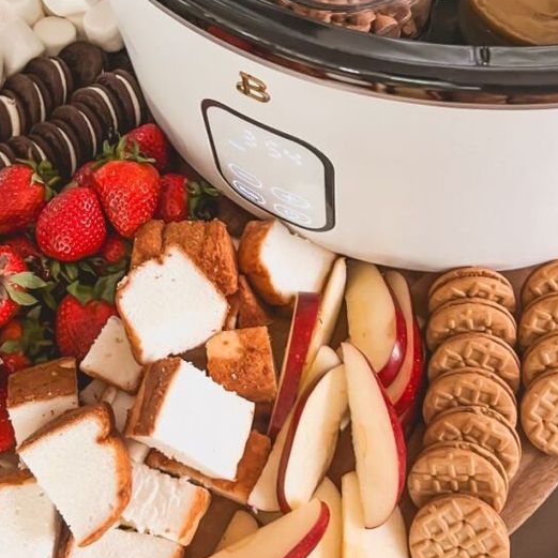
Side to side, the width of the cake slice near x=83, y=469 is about 3.8 centimetres.
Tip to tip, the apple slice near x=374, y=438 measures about 7.1 centimetres.
